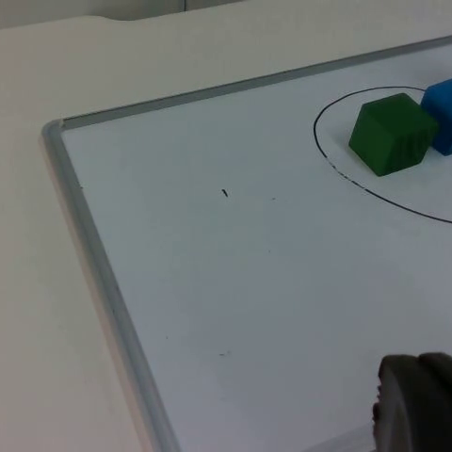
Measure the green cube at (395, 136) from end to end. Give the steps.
Actual size ~ 7.7 cm
Edge pixels: (363, 105), (420, 161)
Size in pixels = sqrt((420 - 363)**2 + (161 - 105)**2) = 80 px
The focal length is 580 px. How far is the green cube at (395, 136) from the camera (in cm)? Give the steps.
Distance = focal length * actual size / size in pixels = 580 * 7.7 / 80 = 55.8 cm
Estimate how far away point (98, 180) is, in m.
0.532
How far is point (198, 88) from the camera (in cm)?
62.6
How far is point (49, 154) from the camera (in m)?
0.552
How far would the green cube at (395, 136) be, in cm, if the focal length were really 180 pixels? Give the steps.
Distance = focal length * actual size / size in pixels = 180 * 7.7 / 80 = 17.3 cm
